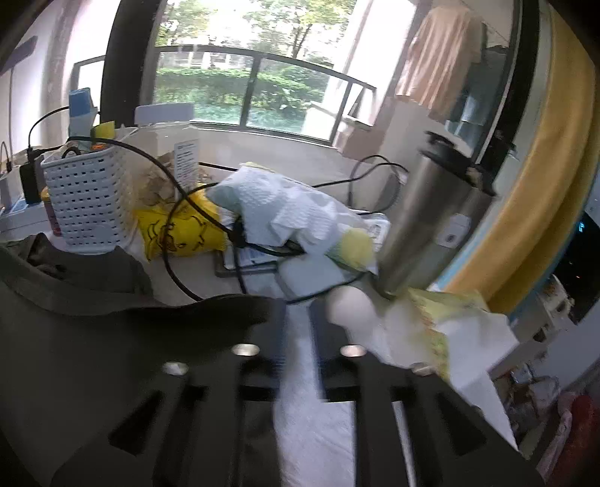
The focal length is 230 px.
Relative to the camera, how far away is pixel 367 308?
0.551 ft

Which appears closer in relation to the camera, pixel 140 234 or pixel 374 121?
pixel 140 234

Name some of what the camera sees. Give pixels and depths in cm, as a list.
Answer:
- steel flask [431,225]: 15.9 cm

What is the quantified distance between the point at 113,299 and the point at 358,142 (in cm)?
183.5

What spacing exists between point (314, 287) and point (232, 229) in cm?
9.0

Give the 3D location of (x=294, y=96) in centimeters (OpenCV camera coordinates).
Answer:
(-2.0, -112.9, 146.1)

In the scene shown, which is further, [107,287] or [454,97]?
[454,97]

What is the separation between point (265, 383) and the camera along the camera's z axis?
0.203 feet

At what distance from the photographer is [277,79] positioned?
4.364 ft

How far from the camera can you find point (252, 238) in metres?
0.192

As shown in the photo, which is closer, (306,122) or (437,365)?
(437,365)

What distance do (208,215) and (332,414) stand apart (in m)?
0.191

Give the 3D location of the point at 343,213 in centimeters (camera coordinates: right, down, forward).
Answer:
(4.7, -3.5, 23.1)

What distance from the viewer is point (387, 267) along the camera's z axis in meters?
0.210

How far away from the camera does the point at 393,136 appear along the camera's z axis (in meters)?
1.571

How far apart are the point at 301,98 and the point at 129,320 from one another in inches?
70.86

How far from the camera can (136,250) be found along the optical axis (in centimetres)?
20.3

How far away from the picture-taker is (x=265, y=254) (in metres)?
0.218
